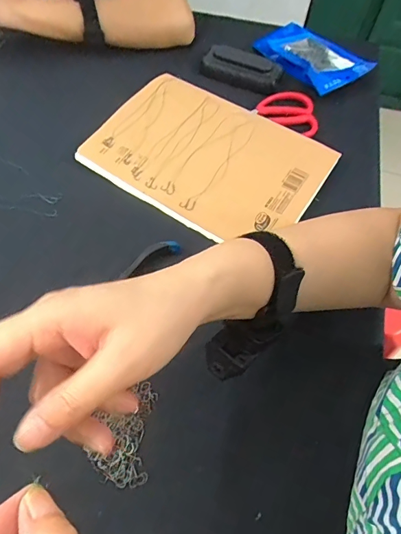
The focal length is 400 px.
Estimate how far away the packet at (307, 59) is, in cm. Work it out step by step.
Edges: (253, 44), (376, 65)
Physical size ≈ 17.9 cm
Size in pixels = √((376 - 253)² + (65 - 44)²) = 125 px
Depth = focal length · physical size / size in pixels = 400 · 17.9 / 125 = 57.3 cm
